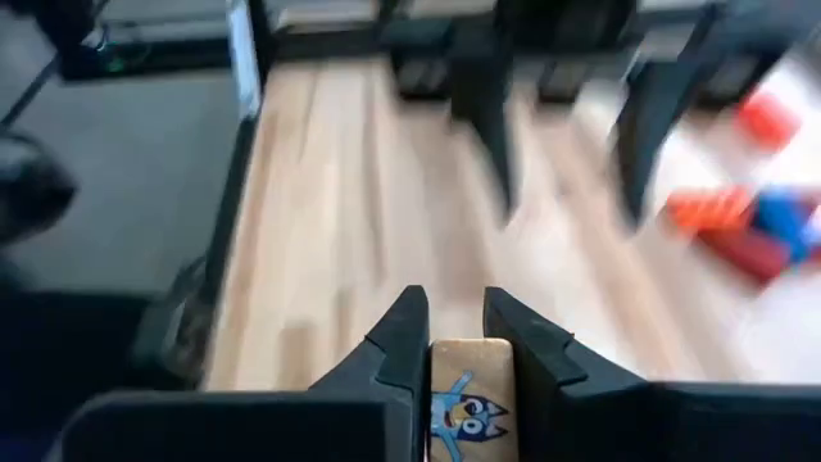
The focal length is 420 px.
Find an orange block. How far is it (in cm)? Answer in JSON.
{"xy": [702, 211], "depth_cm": 37.6}
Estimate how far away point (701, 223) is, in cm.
36.5
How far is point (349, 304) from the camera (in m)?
0.350
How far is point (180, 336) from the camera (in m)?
0.288
